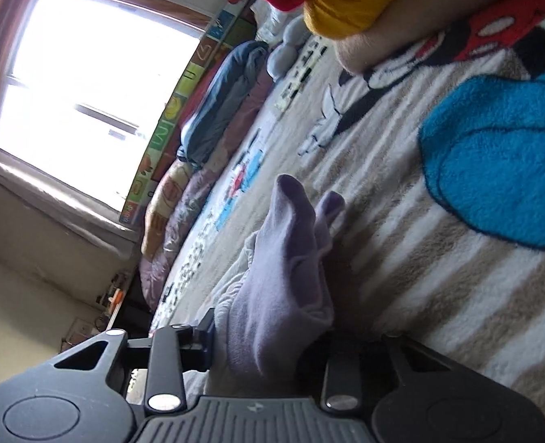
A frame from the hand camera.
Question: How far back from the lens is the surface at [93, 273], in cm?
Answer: It's roughly 194.5 cm from the lens.

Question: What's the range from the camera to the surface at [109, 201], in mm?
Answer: I'd say 1784 mm.

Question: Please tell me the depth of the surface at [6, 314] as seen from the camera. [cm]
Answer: Around 154.7 cm.

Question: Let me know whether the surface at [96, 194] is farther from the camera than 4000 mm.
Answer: No.

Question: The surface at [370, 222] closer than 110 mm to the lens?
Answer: No.

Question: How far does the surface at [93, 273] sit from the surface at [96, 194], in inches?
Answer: 24.3 in or so.

